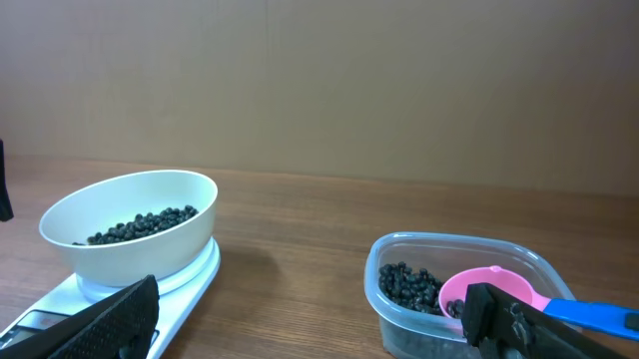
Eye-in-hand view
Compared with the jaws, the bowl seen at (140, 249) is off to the left.
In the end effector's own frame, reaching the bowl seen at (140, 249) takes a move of 0.15 meters to the left, 0.10 meters down and 0.16 meters forward.
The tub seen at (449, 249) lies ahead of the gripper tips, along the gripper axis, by 0.19 meters.
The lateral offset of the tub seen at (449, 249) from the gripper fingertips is 0.13 meters to the right.
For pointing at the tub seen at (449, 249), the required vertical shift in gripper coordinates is down.
